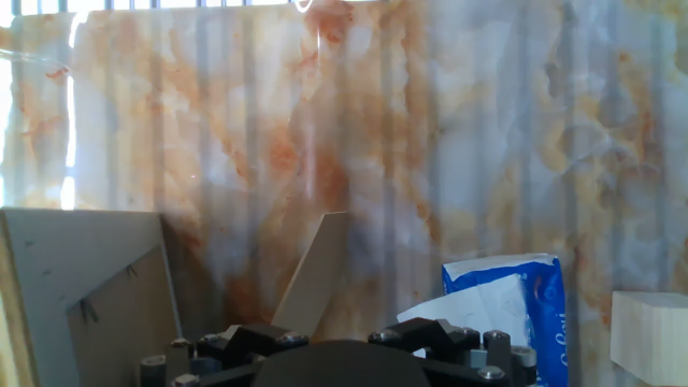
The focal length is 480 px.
The spot at column 660, row 166 has a depth from the camera of 43 centimetres.
The range from the camera to the spot at column 271, row 106 is 42 centimetres.
distance from the spot at column 255, row 53 to the spot at column 57, row 184 is roughly 20 centimetres
The straight-line distance between the spot at column 9, row 196 and the spot at column 541, row 267 is 45 centimetres.
From the viewpoint of this photo, the spot at column 255, row 53 is 42 centimetres away.
